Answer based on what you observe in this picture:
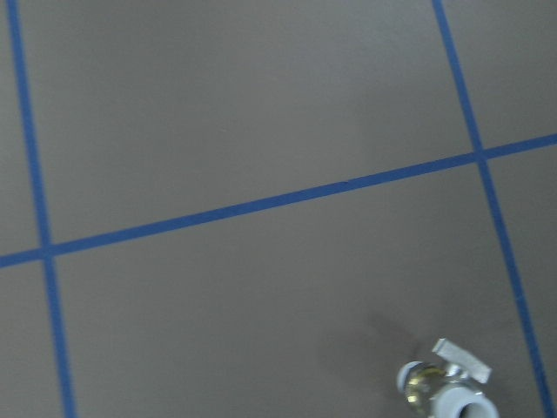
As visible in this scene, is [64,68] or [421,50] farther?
[421,50]

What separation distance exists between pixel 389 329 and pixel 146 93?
12.23 inches

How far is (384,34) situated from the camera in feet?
1.31

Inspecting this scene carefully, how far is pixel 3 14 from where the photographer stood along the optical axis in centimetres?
37.3

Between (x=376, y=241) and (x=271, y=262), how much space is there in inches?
3.89

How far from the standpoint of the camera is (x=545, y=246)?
386 mm

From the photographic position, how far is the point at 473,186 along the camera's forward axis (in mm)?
388

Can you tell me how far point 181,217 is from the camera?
0.36 metres

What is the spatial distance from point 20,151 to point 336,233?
29.4 cm

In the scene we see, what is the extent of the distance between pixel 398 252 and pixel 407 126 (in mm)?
121

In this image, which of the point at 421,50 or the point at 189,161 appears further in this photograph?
the point at 421,50

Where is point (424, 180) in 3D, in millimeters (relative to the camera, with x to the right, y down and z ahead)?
(139, -29, 385)

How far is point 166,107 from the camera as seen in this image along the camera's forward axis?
374 mm

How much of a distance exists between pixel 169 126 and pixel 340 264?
202 mm

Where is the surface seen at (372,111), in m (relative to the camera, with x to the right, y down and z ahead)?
(0.091, -0.095, 0.389)

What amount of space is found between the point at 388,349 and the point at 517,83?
0.958ft

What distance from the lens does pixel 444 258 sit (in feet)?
1.24

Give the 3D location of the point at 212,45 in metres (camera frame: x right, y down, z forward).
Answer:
(-0.063, -0.157, 0.385)

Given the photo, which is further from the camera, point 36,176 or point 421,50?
point 421,50

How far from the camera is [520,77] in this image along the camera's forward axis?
1.327 ft

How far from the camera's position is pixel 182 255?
0.36 metres
